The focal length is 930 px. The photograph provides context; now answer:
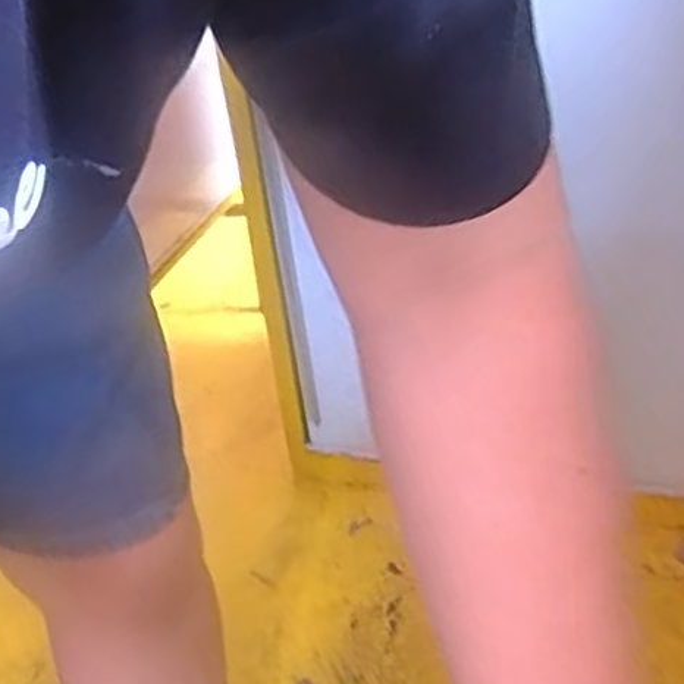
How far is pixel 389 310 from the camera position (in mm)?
326

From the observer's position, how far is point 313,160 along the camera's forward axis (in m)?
0.294

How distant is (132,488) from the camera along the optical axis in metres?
0.550

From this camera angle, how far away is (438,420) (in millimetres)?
320

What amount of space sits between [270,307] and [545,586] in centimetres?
91.0

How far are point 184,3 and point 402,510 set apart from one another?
0.631ft

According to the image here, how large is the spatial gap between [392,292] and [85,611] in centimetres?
38.2

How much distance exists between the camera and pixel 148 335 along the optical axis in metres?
0.603

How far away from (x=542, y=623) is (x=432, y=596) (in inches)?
1.89

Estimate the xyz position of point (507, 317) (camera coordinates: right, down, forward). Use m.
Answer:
(0.053, -0.008, 0.300)

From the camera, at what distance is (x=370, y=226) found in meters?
0.317

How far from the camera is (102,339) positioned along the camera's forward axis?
55.2 cm

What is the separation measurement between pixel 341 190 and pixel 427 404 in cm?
8.1

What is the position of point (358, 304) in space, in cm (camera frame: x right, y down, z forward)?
(0.6, -1.4, 34.2)

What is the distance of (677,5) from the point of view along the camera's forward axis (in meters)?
0.930

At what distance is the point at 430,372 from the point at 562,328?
0.047 m

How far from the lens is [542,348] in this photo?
0.297 m

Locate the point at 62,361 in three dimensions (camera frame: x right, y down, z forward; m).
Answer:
(-0.158, 0.011, 0.522)
